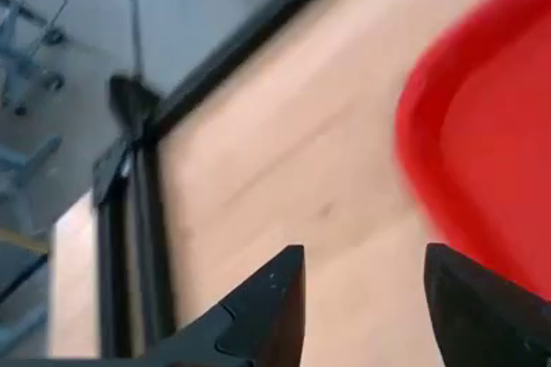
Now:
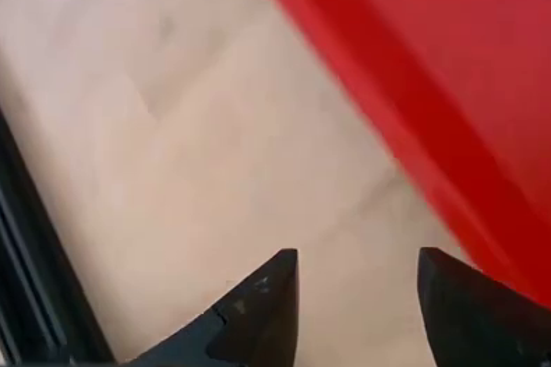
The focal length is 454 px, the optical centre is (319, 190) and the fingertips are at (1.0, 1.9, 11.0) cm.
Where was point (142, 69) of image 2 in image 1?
[298, 234]
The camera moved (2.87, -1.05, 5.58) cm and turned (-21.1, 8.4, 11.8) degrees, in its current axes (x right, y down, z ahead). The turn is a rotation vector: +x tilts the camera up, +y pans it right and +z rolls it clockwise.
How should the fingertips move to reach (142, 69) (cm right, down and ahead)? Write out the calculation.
Match in image 1: (298, 234)
Lens distortion: small
Without the rotation = (298, 234) rotated by (21.1, -8.4, -11.8) degrees = (220, 75)
Shift in x = 220 - 142 = 78 px
Pixels from centre = 220 - 319 = -99 px
Depth = (focal length · move right - pixels from centre · move ahead) / shift = (454 · 2.87 - (-99) · 5.58) / 78 = (1302.98 - (-552.42)) / 78 = 1855.4 / 78 = 23.8 cm
Right of the camera = (x - centre x) · depth / focal length = (142 - 319) · 23.8 / 454 = -9.3 cm
Down from the camera = (y - centre y) · depth / focal length = (69 - 190) · 23.8 / 454 = -6.3 cm
Offset = (right, down, depth) - fingertips = (-9.3, -6.3, 23.8) - (1.0, 1.9, 11.0) = (-10.3, -8.2, 12.8) cm
Between the fingers? no
